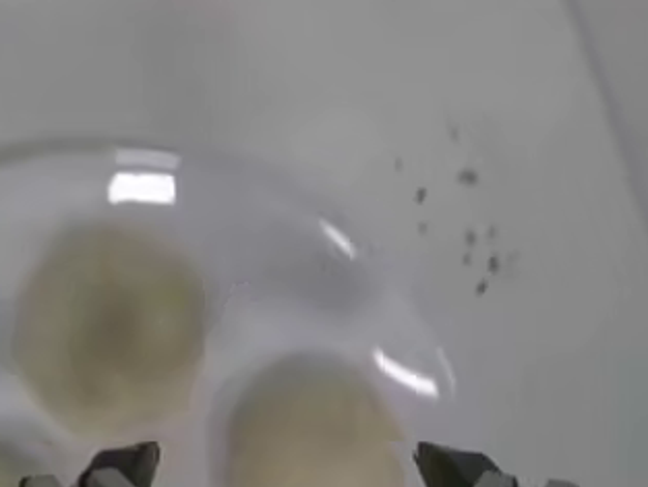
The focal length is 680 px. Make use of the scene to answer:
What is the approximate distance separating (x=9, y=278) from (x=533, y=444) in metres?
0.270

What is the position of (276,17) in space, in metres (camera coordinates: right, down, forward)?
(-0.026, -0.117, 0.363)

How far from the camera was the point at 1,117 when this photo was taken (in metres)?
0.288

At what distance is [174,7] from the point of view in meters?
0.341

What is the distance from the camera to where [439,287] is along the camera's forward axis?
1.176 ft

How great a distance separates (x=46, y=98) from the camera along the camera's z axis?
0.298 m

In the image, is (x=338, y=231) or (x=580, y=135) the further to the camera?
(x=580, y=135)

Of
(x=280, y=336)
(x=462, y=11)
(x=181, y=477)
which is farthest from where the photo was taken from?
(x=462, y=11)

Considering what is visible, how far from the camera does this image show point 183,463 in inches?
10.98

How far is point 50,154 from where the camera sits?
0.957 feet

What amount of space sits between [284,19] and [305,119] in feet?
0.186

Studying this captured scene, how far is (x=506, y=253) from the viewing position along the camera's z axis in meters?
0.384

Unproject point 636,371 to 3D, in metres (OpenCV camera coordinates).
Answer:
(0.177, 0.074, 0.400)

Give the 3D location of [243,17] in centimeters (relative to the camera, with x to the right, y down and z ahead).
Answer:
(-4.2, -11.5, 35.5)

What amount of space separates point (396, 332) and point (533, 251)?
0.341 feet

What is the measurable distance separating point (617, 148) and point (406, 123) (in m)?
0.145

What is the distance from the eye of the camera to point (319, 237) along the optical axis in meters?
0.334

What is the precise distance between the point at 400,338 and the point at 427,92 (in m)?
0.142

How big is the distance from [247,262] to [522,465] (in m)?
0.177

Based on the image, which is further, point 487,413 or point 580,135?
point 580,135

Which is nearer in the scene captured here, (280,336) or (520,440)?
(280,336)

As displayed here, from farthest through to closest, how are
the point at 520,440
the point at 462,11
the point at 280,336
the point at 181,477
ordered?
the point at 462,11 > the point at 520,440 > the point at 280,336 > the point at 181,477

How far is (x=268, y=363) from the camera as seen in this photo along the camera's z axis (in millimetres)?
307
